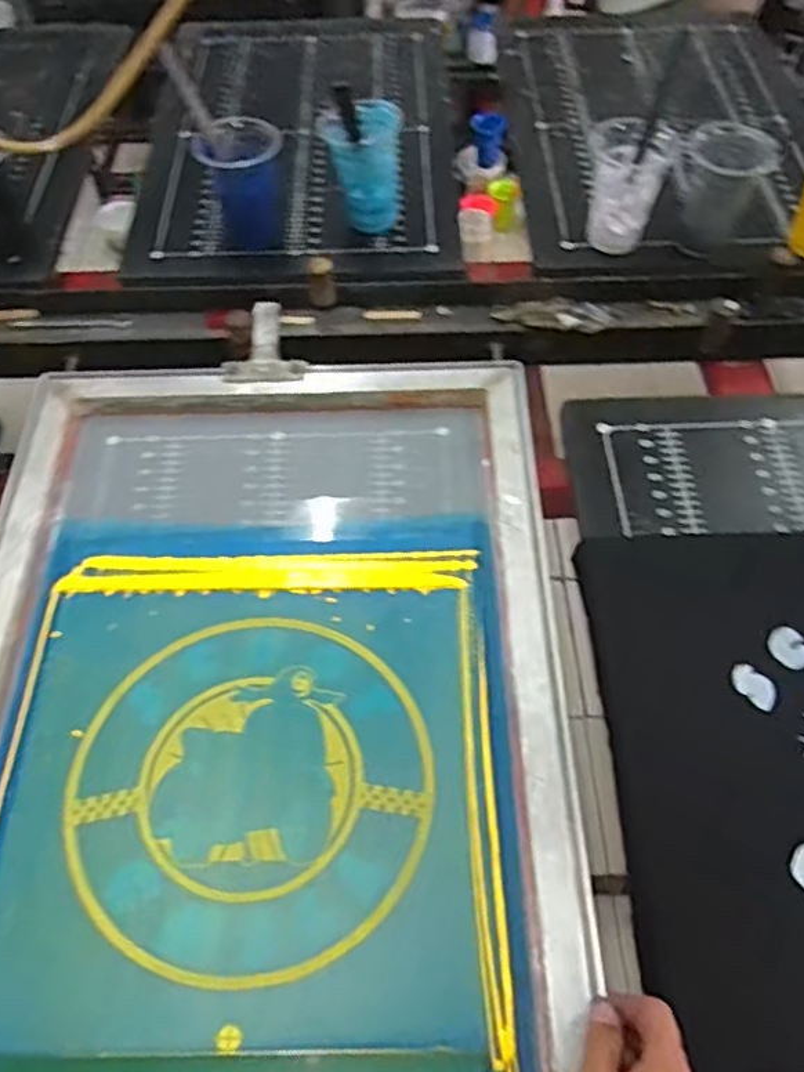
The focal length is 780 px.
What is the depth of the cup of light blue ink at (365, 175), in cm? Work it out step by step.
Endpoints: (351, 101), (393, 229)
True size ~ 15.2 cm
Apparent size = sqrt((393 - 351)**2 + (229 - 101)**2) = 135 px
Depth = focal length * true size / apparent size = 780 * 15.2 / 135 = 87.8 cm
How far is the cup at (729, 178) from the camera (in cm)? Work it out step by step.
Endpoints: (713, 120), (712, 249)
True size ~ 14.1 cm
Apparent size = sqrt((713 - 712)**2 + (249 - 120)**2) = 129 px
Depth = focal length * true size / apparent size = 780 * 14.1 / 129 = 85.3 cm
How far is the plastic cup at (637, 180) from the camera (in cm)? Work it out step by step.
Endpoints: (633, 116), (630, 253)
True size ~ 15.2 cm
Apparent size = sqrt((633 - 630)**2 + (253 - 116)**2) = 137 px
Depth = focal length * true size / apparent size = 780 * 15.2 / 137 = 86.5 cm
